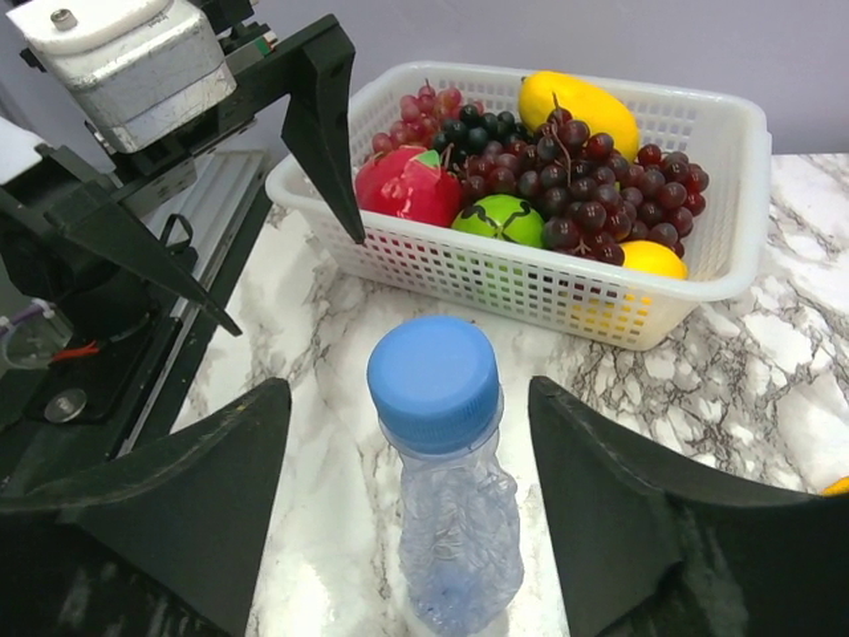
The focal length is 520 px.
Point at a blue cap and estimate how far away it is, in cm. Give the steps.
Location: (431, 374)
Opposite edges: (416, 320), (455, 450)
Size in pixels = sqrt((455 - 416)^2 + (450 - 320)^2) = 136 px
Real size ≈ 3.4 cm
Depth = focal length * real size / size in pixels = 520 * 3.4 / 136 = 13.0 cm
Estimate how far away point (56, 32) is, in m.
0.131
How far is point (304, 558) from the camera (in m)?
0.311
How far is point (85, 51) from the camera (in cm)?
13.2
